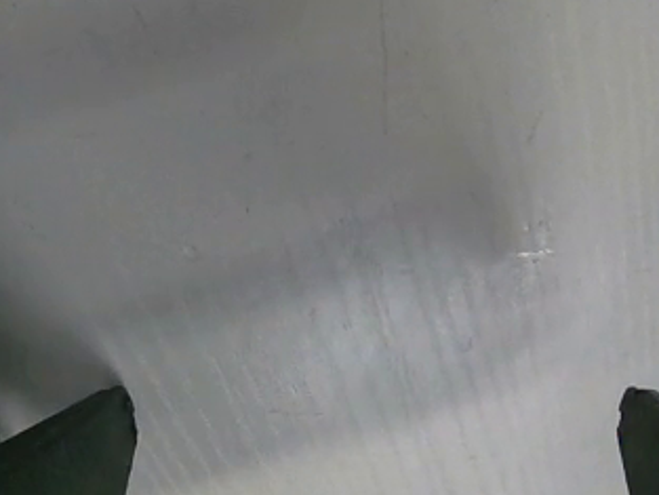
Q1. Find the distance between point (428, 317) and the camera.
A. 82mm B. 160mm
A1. B.

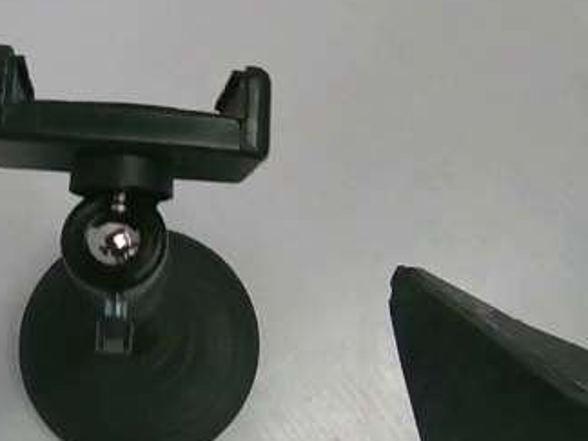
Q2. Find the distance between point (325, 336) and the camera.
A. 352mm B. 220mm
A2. A.

